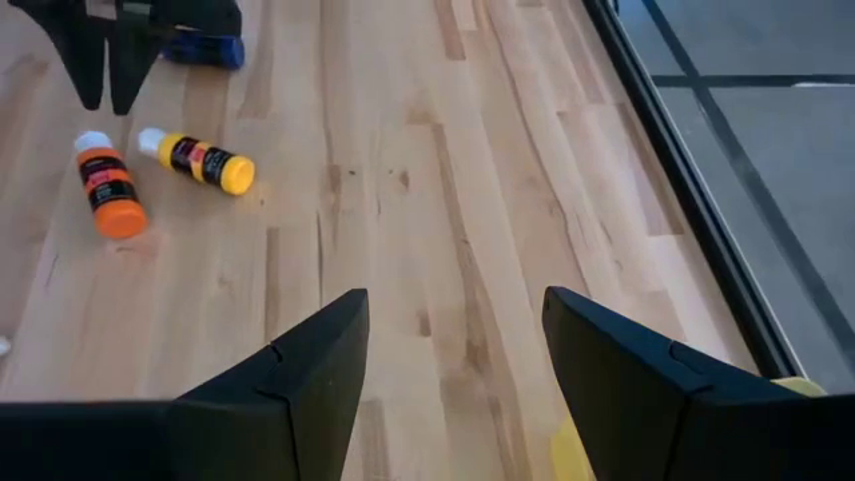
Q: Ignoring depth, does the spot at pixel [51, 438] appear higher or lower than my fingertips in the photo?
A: lower
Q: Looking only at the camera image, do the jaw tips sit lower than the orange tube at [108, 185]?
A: yes
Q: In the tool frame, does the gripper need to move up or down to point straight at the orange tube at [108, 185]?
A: down
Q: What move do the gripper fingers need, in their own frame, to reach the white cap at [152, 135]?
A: 255 millimetres left, then 4 millimetres up, then 298 millimetres forward
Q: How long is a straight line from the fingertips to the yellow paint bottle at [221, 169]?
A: ~330 millimetres
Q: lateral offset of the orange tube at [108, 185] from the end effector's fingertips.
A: 269 millimetres left
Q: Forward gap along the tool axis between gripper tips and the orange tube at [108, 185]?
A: ~248 millimetres
